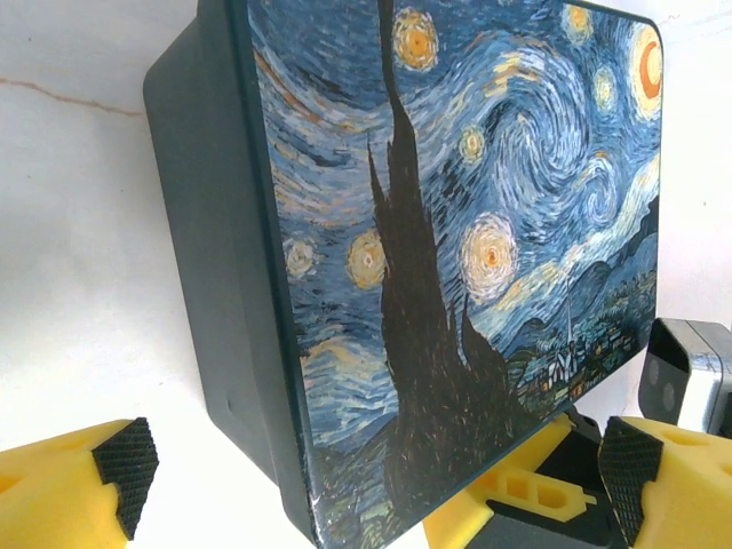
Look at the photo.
Operator: Range to the point at column 269, row 195 in cm? Answer in a sentence.
Robot: In camera coordinates, the point at column 269, row 195 has a depth of 7.8 centimetres.
Operator: Tell me how far into the scene the point at column 60, row 169 sits, measured from the camera. I need it in cm. Answer in a sentence.
Robot: Along the camera's viewing axis, the point at column 60, row 169 is 11.9 centimetres out.
Operator: Of the point at column 249, row 276 and the point at column 74, row 157, is the latter farther from the camera? Write 1 for yes and 0 for no.
Robot: 1
Operator: Along the viewing direction, how far away is the point at column 596, row 315 in cm? Answer in a sentence.
Robot: The z-distance from the camera to the point at column 596, row 315 is 15.2 centimetres.
Operator: distance from camera to the point at column 345, row 318 in cm? Answer in a sentence.
Robot: The depth at the point at column 345, row 318 is 9.0 centimetres.
Operator: The point at column 264, row 213 is how far from the camera in cm? Answer in a sentence.
Robot: The distance between the lens and the point at column 264, row 213 is 7.9 centimetres.
Operator: How distant is the point at column 269, row 195 from the point at column 264, row 213 in cm? Answer in a sentence.
Robot: In the real scene, the point at column 264, row 213 and the point at column 269, row 195 are separated by 0.3 centimetres, point to point.
